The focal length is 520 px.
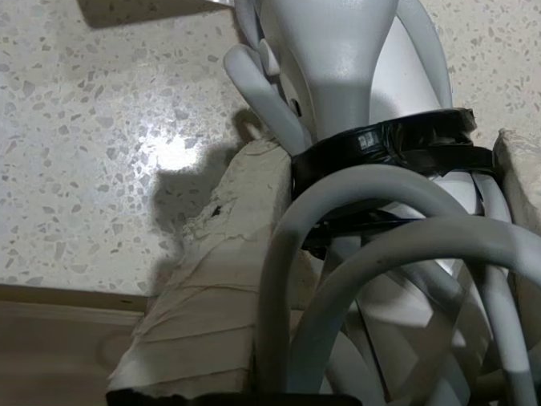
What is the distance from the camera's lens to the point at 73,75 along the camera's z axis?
0.742 ft

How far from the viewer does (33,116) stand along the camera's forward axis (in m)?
0.225

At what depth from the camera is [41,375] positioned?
780mm

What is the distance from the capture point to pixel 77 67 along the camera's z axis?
22.6 cm

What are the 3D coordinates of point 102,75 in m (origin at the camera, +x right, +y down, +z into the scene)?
(-0.069, -0.054, 0.227)

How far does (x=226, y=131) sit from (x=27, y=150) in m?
0.079

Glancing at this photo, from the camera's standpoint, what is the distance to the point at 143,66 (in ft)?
0.750

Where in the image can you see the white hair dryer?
(329, 32)

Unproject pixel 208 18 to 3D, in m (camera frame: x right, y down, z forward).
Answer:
(-0.026, -0.082, 0.231)

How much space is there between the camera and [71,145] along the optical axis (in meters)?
0.227

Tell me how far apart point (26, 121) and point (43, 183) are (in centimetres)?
2.6

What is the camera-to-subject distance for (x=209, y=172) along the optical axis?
23.3 cm

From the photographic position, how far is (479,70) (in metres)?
0.247

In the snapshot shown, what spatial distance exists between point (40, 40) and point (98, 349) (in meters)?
0.647

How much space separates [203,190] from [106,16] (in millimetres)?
83
